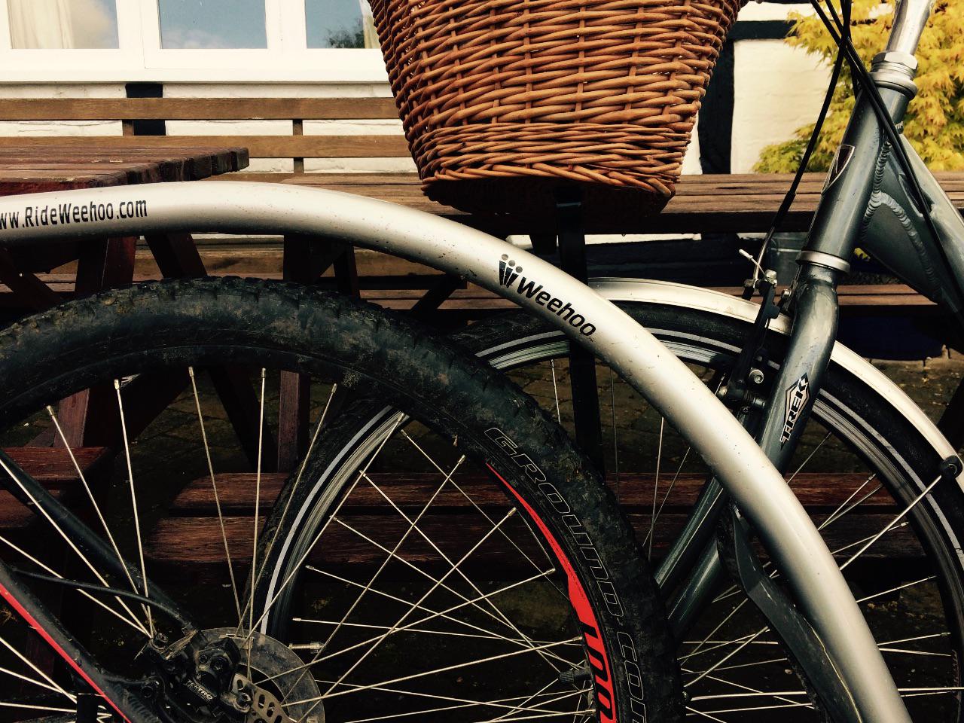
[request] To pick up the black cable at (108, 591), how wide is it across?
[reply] 0.6 cm
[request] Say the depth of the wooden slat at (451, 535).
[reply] 129.5 cm
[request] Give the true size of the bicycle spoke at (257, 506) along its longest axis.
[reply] 26.1 cm
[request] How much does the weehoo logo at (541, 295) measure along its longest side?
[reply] 8.9 cm
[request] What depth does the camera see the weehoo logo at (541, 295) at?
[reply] 90.5 cm
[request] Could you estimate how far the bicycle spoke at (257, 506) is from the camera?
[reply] 103.9 cm
